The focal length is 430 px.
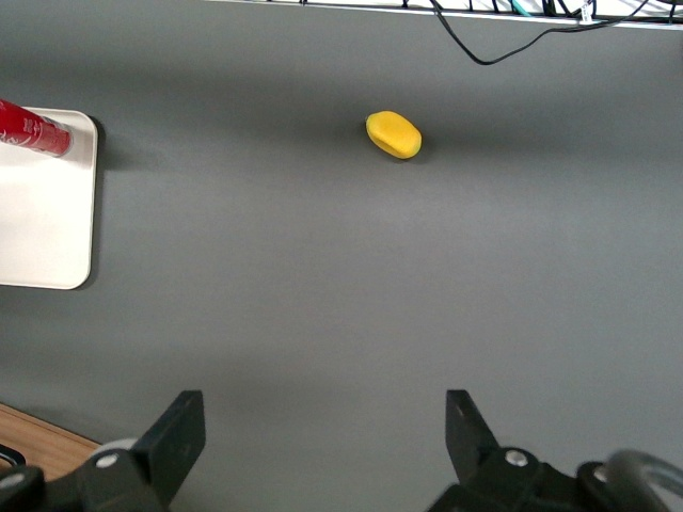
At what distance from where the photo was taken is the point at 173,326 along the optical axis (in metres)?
0.63

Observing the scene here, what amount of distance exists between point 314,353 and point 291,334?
1.74 inches

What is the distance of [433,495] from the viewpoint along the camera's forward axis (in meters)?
0.66

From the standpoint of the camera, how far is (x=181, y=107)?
61.1cm

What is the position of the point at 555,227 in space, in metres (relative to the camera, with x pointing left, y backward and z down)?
(-0.304, -0.623, -0.037)

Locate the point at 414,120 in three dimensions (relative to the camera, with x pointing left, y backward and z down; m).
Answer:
(-0.096, -0.612, -0.192)

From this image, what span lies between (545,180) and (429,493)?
0.51m

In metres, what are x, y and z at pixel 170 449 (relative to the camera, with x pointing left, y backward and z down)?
(0.048, -0.116, 0.054)

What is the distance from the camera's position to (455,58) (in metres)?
0.61

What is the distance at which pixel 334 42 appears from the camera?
1.977ft

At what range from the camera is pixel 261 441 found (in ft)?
2.12

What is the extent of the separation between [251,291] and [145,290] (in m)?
0.16

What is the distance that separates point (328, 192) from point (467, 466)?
0.52 meters

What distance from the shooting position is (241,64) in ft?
1.99

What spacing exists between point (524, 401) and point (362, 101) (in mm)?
510

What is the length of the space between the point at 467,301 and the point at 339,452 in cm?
30.2

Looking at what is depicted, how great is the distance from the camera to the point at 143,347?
2.086 feet

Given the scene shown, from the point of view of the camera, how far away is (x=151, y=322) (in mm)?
632
